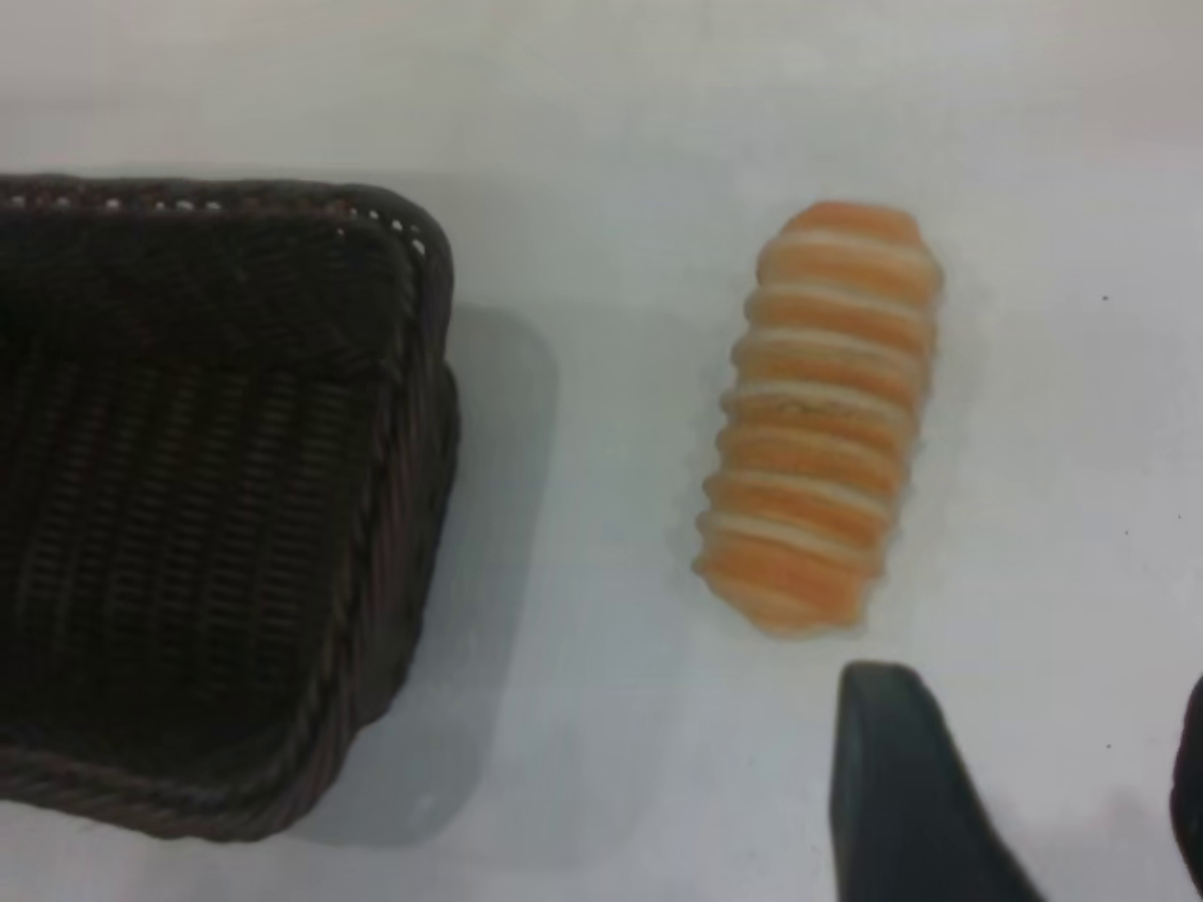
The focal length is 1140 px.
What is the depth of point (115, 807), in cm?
30.5
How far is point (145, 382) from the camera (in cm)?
46.1
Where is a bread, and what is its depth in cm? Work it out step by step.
Pixel: (833, 356)
Edge pixels: (768, 628), (868, 205)
Size in the image = √((868 - 768)² + (628 - 205)²) = 435 px
Real size ≈ 14.7 cm
Distance = focal length × real size / size in the image = 1140 × 14.7 / 435 = 38.5 cm
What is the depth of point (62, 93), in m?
0.561
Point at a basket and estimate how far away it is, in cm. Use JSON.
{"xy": [232, 412], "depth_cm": 44.5}
